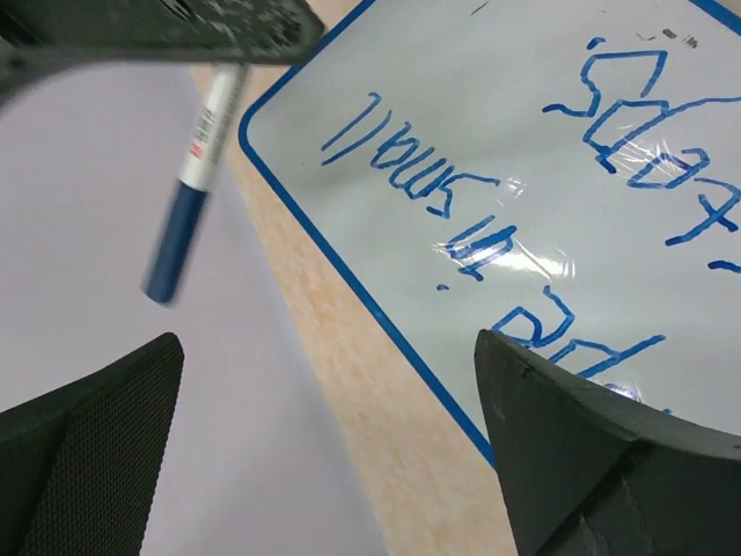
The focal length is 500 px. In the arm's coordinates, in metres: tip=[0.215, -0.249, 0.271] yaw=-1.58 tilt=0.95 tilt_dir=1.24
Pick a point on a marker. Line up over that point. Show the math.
Marker: at (196, 178)
Going straight down, the gripper lands at: (598, 204)
Error right in the picture ≈ -0.051 m
Error up in the picture ≈ 0.039 m
Picture right, in the arm's axes = (cos(yaw), sin(yaw)) = (cos(-1.58), sin(-1.58)) = (-0.009, -1.000)
Picture up, in the arm's axes = (-sin(yaw), cos(yaw)) = (1.000, -0.009)
Move = error right × picture right + error up × picture up = -0.051 × (-0.009, -1.000) + 0.039 × (1.000, -0.009) = (0.039, 0.051) m
Goal = tip + move = (0.215, -0.249) + (0.039, 0.051) = (0.254, -0.198) m
Length of the move = √(0.039² + 0.051²) = 0.064 m
Lined up before the move (within 0.02 m)? 0.064 ≥ 0.02, so no
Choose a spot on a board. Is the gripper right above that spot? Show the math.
Board: at (530, 156)
Going straight down, the gripper lands at: (598, 204)
Error right in the picture ≈ -0.036 m
Error up in the picture ≈ 0.013 m
Picture right, in the arm's axes = (cos(yaw), sin(yaw)) = (cos(-1.58), sin(-1.58)) = (-0.009, -1.000)
Picture up, in the arm's axes = (-sin(yaw), cos(yaw)) = (1.000, -0.009)
Move = error right × picture right + error up × picture up = -0.036 × (-0.009, -1.000) + 0.013 × (1.000, -0.009) = (0.013, 0.036) m
Goal = tip + move = (0.215, -0.249) + (0.013, 0.036) = (0.228, -0.213) m
Length of the move = √(0.013² + 0.036²) = 0.038 m
Lined up (within 0.02 m)? 0.038 ≥ 0.02, so no
